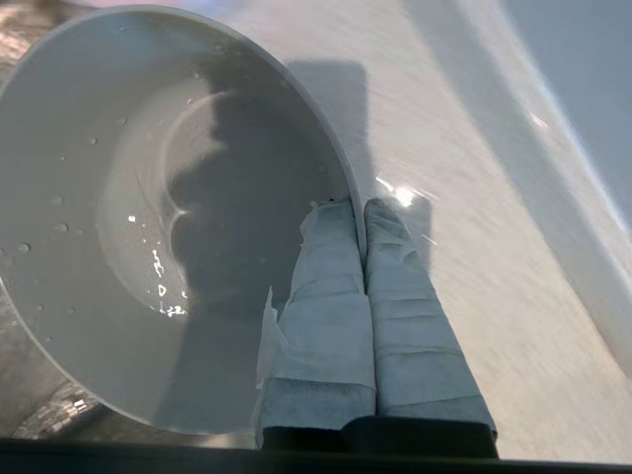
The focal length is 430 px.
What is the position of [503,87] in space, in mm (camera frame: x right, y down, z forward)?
(108, -86, 240)

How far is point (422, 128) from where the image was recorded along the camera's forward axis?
241mm

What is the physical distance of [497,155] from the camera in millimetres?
246

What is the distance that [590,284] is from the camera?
249 mm

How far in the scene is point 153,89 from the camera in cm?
16.1

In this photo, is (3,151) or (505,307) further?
(505,307)

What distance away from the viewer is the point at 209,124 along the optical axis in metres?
0.170

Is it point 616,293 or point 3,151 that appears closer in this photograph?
point 3,151

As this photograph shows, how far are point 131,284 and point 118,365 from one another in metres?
0.035

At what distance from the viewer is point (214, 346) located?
178 millimetres

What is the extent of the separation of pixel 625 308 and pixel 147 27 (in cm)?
27.1

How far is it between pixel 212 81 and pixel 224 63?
1.1 centimetres

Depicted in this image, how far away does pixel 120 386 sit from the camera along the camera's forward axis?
15.8 cm

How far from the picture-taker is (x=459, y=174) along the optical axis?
0.245 m

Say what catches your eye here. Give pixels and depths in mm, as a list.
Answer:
- grey-white bowl [108, 217]: 176 mm

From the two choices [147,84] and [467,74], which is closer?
[147,84]

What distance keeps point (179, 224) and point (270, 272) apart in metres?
0.044

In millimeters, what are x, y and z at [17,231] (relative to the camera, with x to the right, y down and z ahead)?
(-111, -2, 155)
